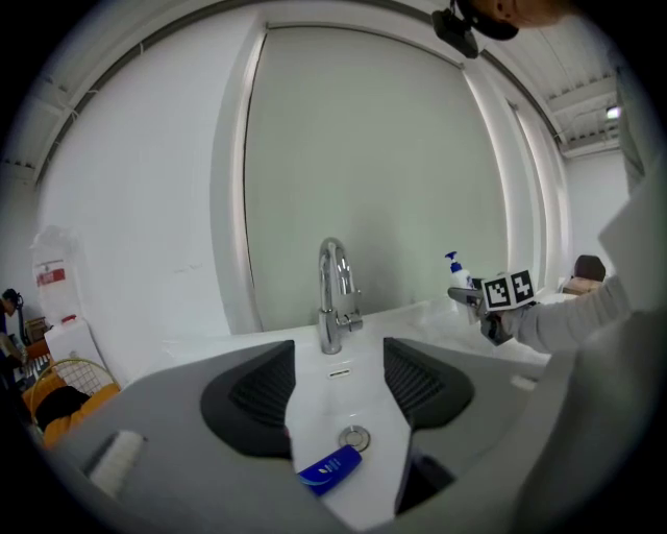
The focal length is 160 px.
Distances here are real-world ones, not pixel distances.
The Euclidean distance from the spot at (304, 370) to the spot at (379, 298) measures 15.3 inches.
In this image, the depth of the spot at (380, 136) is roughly 20.6 inches.
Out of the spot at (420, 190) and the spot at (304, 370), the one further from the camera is the spot at (420, 190).
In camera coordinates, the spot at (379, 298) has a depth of 23.0 inches.
